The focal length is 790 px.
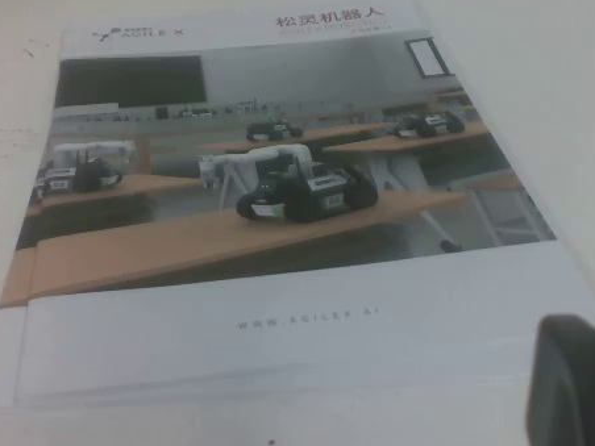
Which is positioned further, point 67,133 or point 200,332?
point 67,133

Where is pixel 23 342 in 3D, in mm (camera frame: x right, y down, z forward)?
(-101, 44, 291)

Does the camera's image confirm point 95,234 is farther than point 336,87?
No

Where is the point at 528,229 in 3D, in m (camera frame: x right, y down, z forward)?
(0.096, 0.003, 0.333)

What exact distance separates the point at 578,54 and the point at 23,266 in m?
0.311

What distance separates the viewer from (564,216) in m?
0.340

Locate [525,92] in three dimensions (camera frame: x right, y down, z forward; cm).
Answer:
(11.7, -6.7, 41.5)

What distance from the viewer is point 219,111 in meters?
0.406

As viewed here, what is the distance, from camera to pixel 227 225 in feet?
1.110

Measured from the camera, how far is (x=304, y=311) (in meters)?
0.300

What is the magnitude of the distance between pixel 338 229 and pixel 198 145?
91 millimetres

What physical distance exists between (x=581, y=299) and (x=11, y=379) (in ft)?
0.689

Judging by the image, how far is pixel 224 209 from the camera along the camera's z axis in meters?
0.346

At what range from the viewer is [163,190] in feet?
1.172

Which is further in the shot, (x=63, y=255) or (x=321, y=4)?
(x=321, y=4)

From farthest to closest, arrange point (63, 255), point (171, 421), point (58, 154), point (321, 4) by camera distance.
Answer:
point (321, 4) > point (58, 154) > point (63, 255) > point (171, 421)

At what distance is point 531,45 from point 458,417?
10.24 inches

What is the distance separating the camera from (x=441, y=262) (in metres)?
0.319

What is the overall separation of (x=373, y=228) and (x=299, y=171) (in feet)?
0.166

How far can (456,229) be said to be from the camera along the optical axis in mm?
334

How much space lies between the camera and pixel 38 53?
17.92 inches

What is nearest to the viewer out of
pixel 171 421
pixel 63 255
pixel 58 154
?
pixel 171 421
